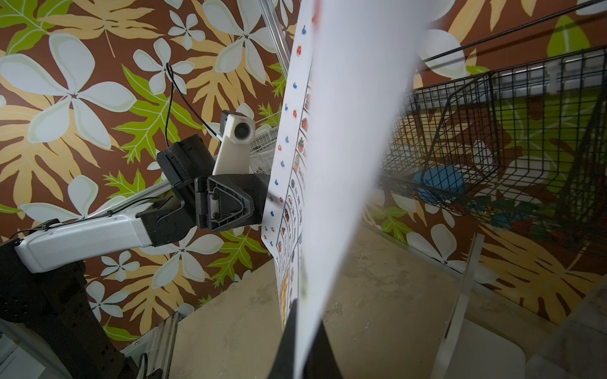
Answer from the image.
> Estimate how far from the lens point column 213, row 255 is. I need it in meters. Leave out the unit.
0.797
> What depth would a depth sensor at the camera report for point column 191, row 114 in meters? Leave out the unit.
0.681
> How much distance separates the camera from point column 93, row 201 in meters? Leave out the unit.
0.620
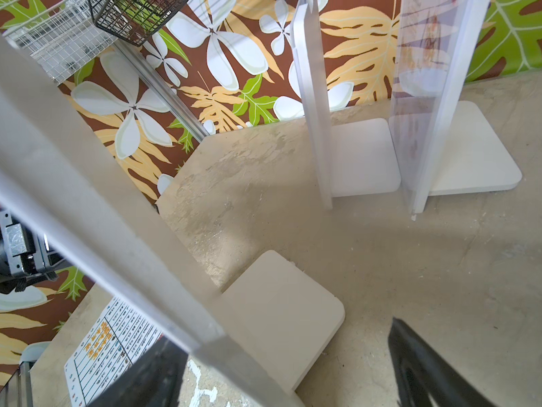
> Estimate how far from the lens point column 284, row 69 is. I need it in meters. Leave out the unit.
0.498
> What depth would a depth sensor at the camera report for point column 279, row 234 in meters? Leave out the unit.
0.361
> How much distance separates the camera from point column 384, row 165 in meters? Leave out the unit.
0.319
